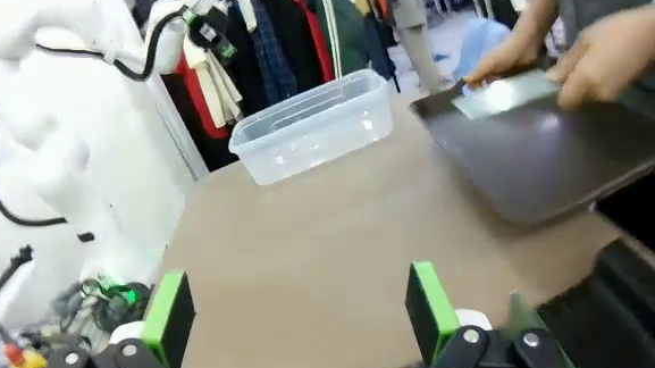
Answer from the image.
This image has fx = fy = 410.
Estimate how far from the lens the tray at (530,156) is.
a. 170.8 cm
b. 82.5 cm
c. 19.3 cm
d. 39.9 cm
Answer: d
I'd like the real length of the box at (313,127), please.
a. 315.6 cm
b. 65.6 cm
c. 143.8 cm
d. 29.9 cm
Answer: d
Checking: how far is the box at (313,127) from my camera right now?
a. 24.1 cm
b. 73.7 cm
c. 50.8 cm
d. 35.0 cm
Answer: b
